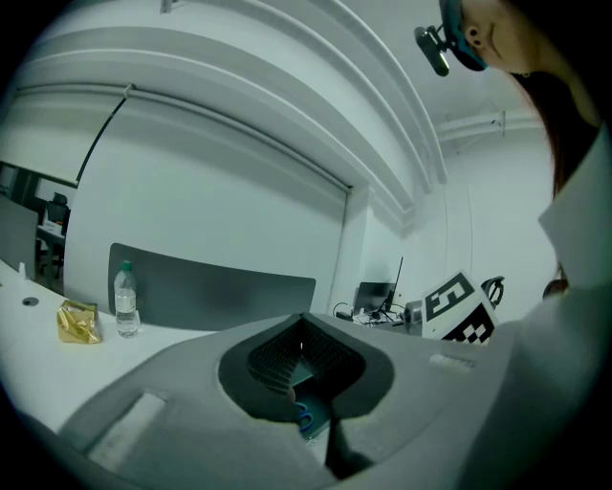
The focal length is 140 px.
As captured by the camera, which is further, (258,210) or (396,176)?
(396,176)

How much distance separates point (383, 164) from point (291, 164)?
854mm

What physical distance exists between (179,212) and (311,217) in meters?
0.801

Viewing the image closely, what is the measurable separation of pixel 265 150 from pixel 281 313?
937mm

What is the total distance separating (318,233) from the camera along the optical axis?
3.495 ft

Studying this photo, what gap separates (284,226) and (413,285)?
1.709 metres

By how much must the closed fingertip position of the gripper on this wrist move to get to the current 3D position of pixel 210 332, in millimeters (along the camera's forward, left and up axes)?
(315, 353, -275)

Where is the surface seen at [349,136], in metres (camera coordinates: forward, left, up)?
(0.922, -0.341, 0.816)

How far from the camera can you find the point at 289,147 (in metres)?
0.878

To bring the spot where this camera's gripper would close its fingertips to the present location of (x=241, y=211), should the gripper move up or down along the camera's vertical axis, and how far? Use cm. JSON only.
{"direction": "up", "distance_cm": 22.7}

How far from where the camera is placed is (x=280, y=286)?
0.588 m

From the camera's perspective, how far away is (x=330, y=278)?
1.145 m

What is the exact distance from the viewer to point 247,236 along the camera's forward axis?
0.768m

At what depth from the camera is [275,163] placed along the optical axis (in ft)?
2.794

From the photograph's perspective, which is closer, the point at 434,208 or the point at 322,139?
the point at 322,139

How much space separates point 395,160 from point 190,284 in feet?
6.304

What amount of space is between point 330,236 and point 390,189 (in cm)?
103.1

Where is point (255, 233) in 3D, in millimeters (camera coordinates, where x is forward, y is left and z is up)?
(795, 279, 60)

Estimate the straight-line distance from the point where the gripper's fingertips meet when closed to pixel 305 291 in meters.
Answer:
0.584

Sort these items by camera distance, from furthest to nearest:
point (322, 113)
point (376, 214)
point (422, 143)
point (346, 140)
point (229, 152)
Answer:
1. point (422, 143)
2. point (376, 214)
3. point (346, 140)
4. point (322, 113)
5. point (229, 152)

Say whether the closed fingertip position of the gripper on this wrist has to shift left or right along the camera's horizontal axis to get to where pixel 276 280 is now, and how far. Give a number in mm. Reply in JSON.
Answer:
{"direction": "left", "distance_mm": 123}

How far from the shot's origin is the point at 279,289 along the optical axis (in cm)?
58.6

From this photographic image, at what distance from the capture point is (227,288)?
464mm

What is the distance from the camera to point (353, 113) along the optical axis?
84.1 centimetres

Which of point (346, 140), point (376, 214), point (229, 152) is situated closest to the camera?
point (229, 152)

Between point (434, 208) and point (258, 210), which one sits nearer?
point (258, 210)

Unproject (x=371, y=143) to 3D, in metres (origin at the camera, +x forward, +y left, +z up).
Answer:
(0.966, -0.541, 0.814)
